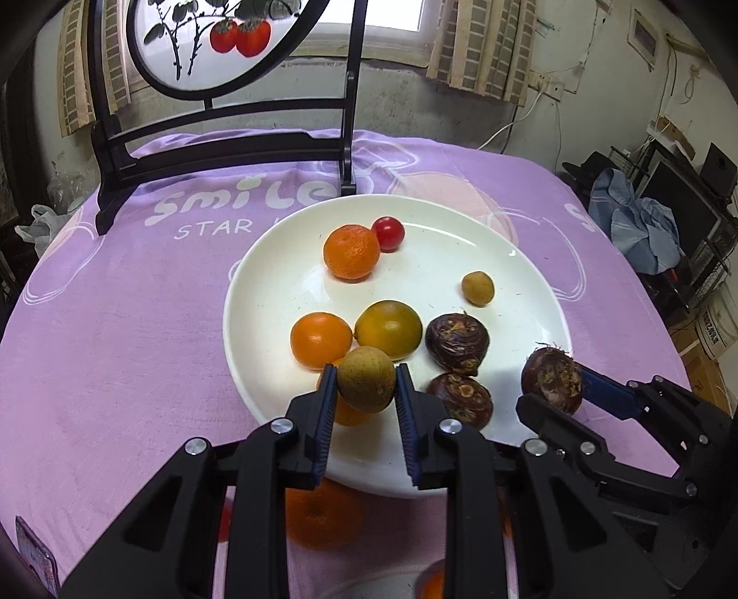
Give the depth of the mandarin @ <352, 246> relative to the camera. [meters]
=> 0.208 meters
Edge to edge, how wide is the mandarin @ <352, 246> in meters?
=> 0.044 meters
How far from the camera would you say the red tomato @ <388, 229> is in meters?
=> 0.238 meters
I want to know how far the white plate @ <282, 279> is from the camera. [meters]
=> 0.214 meters
